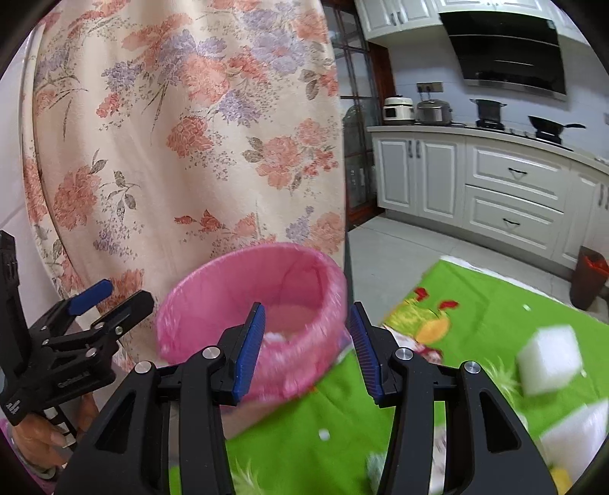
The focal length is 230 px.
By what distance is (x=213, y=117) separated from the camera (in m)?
0.327

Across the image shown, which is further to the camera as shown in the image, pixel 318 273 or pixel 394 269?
pixel 394 269

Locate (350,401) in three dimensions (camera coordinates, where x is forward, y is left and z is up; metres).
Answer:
(0.200, -0.045, -0.151)

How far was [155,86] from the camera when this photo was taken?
26.3 cm

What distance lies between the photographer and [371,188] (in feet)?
6.939

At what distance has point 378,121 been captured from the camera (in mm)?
1916

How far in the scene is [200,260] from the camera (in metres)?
0.426

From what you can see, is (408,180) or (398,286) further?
(408,180)

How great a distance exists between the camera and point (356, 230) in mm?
1892

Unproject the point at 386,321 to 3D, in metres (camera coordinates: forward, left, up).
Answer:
(0.287, -0.105, -0.091)

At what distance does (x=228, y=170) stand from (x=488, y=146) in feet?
4.793

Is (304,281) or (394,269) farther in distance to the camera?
(394,269)

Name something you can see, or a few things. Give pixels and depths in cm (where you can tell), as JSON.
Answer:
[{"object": "small dark floor bin", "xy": [590, 282]}, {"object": "green cartoon mat", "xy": [475, 316], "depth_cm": 24.6}]

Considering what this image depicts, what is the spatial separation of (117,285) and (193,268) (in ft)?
0.526

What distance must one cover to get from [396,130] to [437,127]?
1.127 ft

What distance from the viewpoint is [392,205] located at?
1843 mm

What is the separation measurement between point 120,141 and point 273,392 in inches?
16.71

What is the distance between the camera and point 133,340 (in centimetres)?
34.0
